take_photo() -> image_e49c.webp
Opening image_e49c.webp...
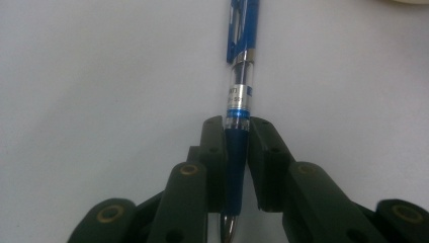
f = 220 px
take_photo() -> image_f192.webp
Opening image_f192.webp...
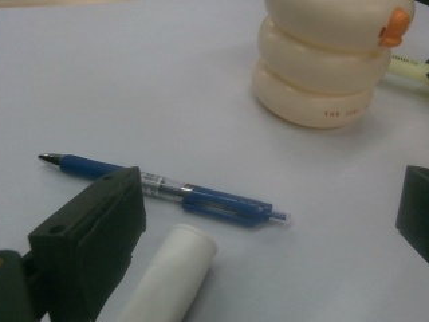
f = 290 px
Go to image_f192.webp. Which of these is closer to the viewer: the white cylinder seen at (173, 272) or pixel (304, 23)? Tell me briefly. The white cylinder seen at (173, 272) is closest.
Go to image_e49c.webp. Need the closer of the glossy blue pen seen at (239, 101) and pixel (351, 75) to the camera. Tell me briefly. Pretty sure it's the glossy blue pen seen at (239, 101).
